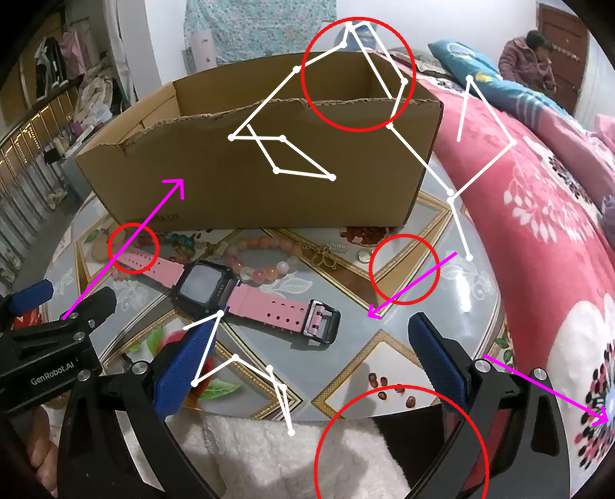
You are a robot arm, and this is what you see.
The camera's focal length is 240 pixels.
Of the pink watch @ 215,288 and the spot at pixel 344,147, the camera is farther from the pink watch @ 215,288.
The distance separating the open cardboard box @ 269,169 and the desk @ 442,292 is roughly six inches.
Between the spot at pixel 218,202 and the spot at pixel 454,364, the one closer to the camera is the spot at pixel 454,364.
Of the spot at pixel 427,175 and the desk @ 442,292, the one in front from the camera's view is the desk @ 442,292.
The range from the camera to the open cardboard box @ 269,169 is six inches.
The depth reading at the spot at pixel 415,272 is six inches.
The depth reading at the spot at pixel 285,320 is six inches.
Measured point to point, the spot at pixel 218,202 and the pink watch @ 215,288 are three inches apart.
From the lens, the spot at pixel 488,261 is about six inches away.
